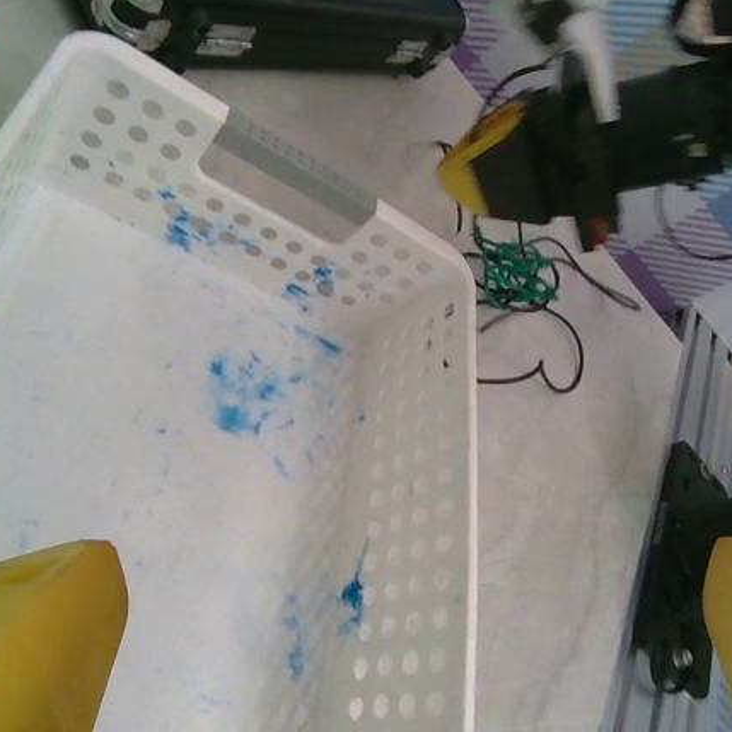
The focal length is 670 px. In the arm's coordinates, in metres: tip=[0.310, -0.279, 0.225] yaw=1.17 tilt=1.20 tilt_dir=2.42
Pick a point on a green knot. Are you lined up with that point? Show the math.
Green knot: pixel (512, 268)
Where the gripper would land, going straight down: (35, 713)
Gap right in the picture ~ 0.215 m
Gap up in the picture ~ 0.279 m
Picture right, in the arm's axes = (cos(yaw), sin(yaw)) = (cos(1.17), sin(1.17)) = (0.390, 0.921)
Picture up, in the arm's axes = (-sin(yaw), cos(yaw)) = (-0.921, 0.390)
Move = gap right * picture right + gap up * picture up = 0.215 * (0.390, 0.921) + 0.279 * (-0.921, 0.390) = (-0.173, 0.307) m
New position = tip + move = (0.310, -0.279) + (-0.173, 0.307) = (0.137, 0.028) m
Distance to move = sqrt((-0.173)**2 + 0.307**2) = 0.352 m
Lined up (within 0.02 m)? 0.352 >= 0.02, so no
